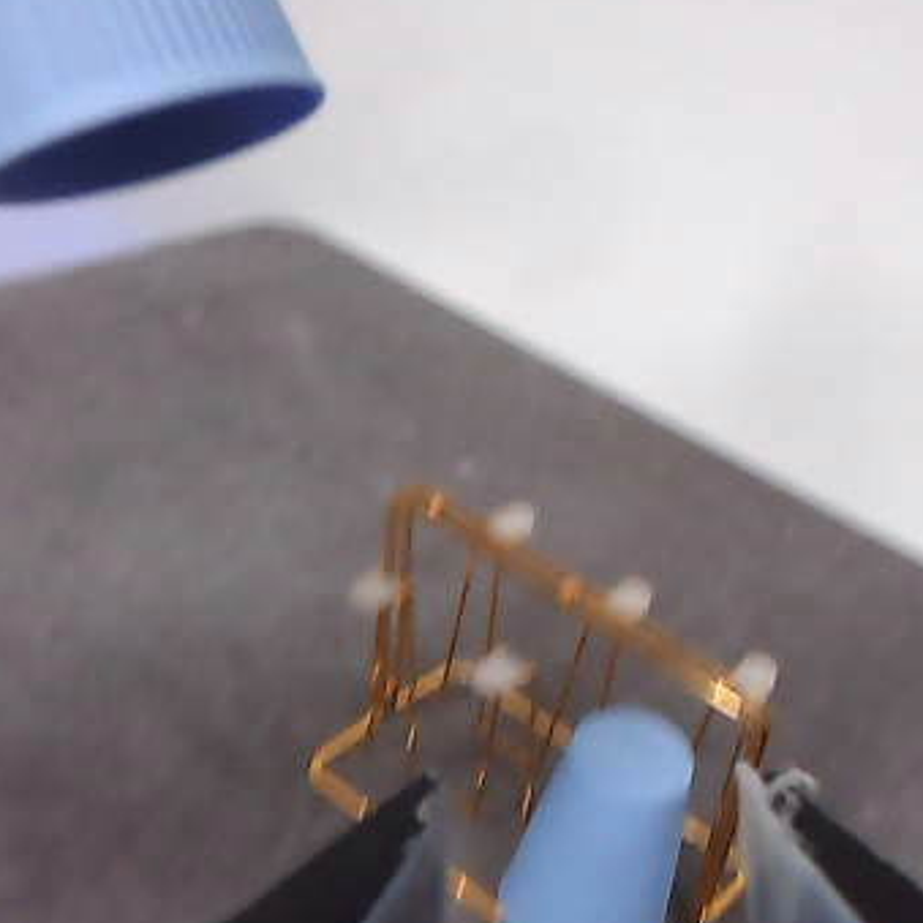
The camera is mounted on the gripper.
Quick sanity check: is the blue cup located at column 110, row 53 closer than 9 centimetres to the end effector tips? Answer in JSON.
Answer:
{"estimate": false}
